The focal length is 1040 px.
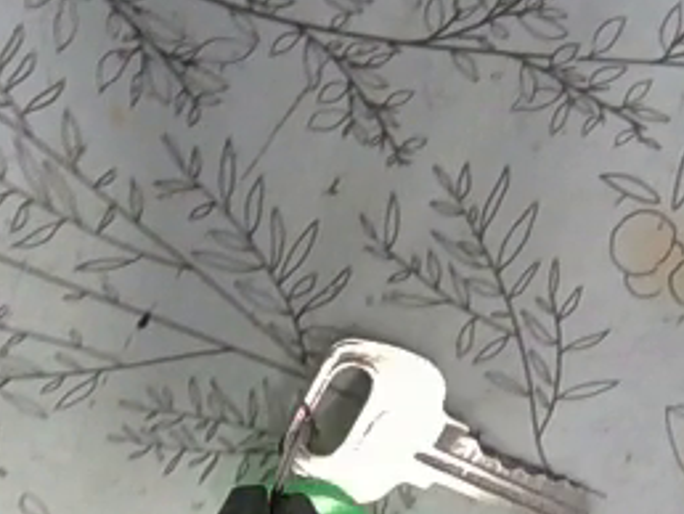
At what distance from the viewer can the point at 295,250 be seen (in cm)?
14.4

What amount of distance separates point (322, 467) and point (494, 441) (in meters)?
0.027

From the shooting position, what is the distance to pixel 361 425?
0.510 feet

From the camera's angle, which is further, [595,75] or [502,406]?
[502,406]

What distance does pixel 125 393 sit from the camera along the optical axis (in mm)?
152

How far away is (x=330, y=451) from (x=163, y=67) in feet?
0.204

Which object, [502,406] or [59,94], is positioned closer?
[59,94]

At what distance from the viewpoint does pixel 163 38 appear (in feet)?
0.431

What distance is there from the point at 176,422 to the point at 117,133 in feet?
0.148

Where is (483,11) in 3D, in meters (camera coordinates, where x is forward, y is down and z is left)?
(0.132, -0.029, -0.017)

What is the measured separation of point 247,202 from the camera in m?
0.141

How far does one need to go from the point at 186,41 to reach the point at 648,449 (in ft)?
0.298

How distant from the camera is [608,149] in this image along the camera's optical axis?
0.139m

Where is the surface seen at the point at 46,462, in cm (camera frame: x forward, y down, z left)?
(15.7, 3.2, 4.6)

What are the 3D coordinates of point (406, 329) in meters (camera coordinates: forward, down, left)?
(0.149, 0.011, -0.009)

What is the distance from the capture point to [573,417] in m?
0.156

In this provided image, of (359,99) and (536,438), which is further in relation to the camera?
(536,438)

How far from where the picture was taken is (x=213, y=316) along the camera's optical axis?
0.148 meters

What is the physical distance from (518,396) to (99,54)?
0.076 m

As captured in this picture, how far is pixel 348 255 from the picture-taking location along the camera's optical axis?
14.4 cm

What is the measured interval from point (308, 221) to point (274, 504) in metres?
0.038
